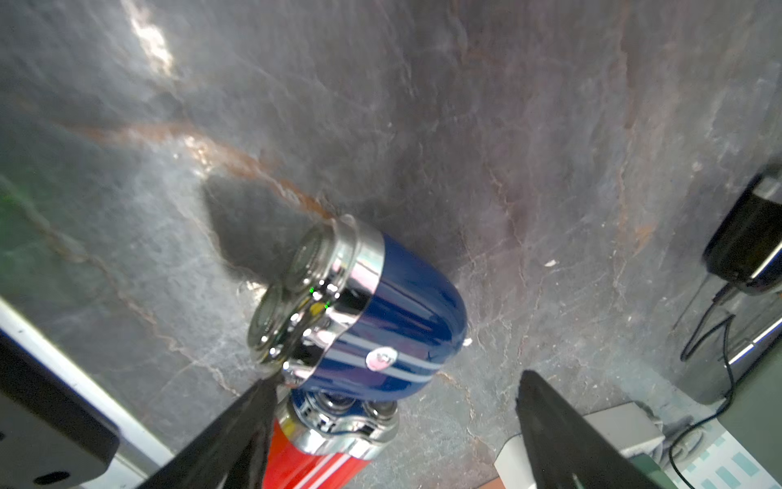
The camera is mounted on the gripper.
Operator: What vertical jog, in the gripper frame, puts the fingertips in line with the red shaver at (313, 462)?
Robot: 2.7 cm down
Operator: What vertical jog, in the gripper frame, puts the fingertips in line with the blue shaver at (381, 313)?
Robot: 3.8 cm up
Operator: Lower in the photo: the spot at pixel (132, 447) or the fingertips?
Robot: The spot at pixel (132, 447)
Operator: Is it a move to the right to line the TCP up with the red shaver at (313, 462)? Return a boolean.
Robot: False
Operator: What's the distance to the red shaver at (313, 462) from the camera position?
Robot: Around 10.0 cm
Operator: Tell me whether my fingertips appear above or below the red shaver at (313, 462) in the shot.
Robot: Above
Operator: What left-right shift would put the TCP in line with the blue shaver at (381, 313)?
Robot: 0.4 cm to the left
